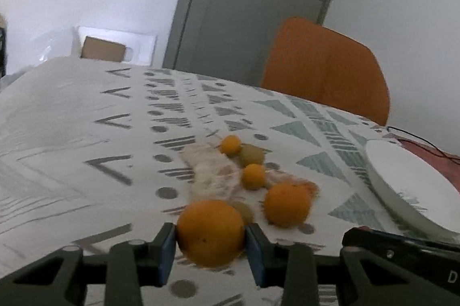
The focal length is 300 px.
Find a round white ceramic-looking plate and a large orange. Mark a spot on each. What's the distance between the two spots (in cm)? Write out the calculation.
Round white ceramic-looking plate: at (407, 183), depth ≈ 39.9 cm
Large orange: at (210, 227), depth ≈ 13.7 cm
Gap across the image ≈ 30.6 cm
Depth gap = 39.9 - 13.7 = 26.2 cm
Distance = sqrt(gap across the image^2 + depth gap^2) = sqrt(30.6^2 + 26.2^2) = 40.3 cm
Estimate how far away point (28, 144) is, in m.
0.248
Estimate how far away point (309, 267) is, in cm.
8.5
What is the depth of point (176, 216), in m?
0.237
